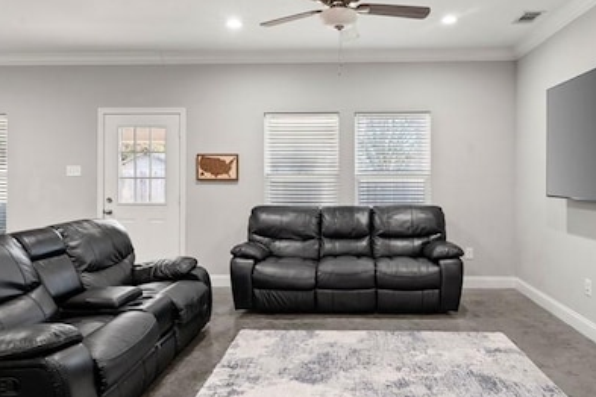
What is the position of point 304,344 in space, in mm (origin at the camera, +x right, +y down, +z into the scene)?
(62, 1139, 3513)

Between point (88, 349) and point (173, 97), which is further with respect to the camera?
point (173, 97)

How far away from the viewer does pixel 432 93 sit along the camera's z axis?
518cm

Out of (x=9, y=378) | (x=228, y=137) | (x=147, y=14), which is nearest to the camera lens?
(x=9, y=378)

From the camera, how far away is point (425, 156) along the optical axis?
5.22 metres

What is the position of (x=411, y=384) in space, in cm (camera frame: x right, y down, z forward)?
(72, 116, 277)

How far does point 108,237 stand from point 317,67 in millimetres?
3052

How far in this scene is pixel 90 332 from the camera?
259cm

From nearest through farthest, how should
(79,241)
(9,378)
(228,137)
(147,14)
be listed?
(9,378), (79,241), (147,14), (228,137)

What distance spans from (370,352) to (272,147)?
2.90 m

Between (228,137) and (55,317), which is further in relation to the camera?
(228,137)

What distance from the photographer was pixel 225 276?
18.1 feet

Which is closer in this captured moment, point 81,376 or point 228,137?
point 81,376

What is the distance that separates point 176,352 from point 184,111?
3149 millimetres

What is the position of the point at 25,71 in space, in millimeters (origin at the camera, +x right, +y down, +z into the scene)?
(-3290, -1551, 5684)

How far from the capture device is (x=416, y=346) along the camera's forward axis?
11.2 feet

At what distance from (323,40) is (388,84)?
1.00m

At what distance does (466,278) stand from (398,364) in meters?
2.48

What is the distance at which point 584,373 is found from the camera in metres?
2.82

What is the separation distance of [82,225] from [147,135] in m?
2.23

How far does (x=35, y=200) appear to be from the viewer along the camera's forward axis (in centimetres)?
573

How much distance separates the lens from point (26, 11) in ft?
13.7

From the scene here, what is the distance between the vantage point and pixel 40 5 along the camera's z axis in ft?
13.1
